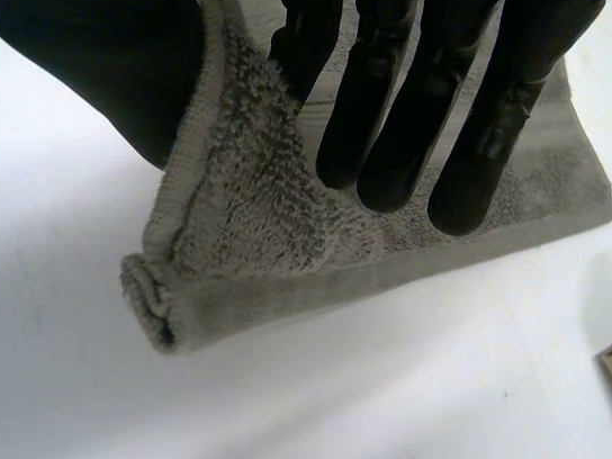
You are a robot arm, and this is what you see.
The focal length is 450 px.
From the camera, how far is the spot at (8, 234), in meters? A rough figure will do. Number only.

0.19

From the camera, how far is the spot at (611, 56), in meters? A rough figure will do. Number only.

0.39

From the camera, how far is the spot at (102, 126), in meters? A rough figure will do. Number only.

0.21

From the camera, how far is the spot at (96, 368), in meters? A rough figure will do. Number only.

0.19

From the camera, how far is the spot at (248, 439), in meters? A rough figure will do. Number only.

0.20

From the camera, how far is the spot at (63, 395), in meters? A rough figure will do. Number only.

0.18

